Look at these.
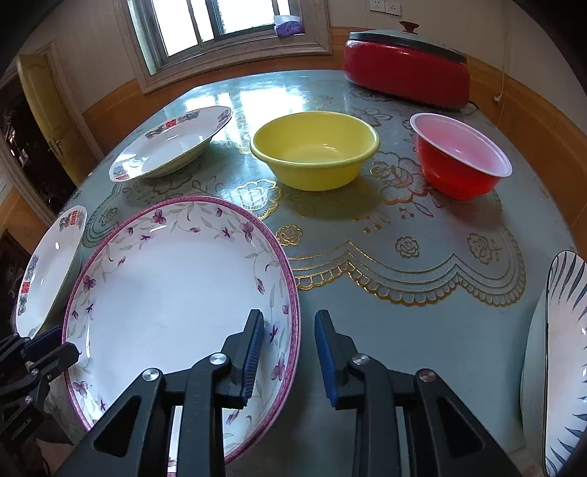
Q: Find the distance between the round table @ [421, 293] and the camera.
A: 13.5 centimetres.
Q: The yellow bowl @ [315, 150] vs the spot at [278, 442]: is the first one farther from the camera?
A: Yes.
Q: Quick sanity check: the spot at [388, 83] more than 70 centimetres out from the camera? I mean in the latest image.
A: No.
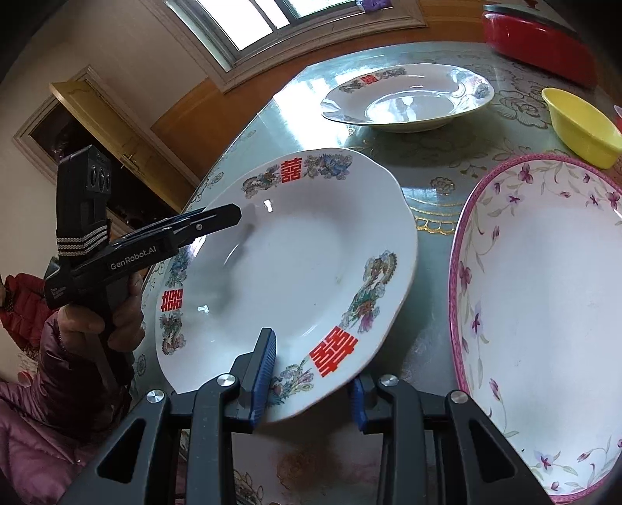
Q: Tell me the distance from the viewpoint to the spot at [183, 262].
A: 19.0 centimetres.
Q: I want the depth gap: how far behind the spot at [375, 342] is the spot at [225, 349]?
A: 6.5 centimetres.
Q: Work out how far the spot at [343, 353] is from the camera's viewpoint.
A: 9.6 centimetres.
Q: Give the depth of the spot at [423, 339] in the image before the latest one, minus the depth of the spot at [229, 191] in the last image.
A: -8.1 centimetres.
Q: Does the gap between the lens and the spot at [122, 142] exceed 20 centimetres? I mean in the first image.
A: Yes.
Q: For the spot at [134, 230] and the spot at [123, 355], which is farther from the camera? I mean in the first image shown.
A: The spot at [134, 230].
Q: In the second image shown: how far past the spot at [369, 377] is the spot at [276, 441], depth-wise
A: 3.5 centimetres.
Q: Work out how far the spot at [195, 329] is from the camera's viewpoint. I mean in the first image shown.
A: 13.9 centimetres.
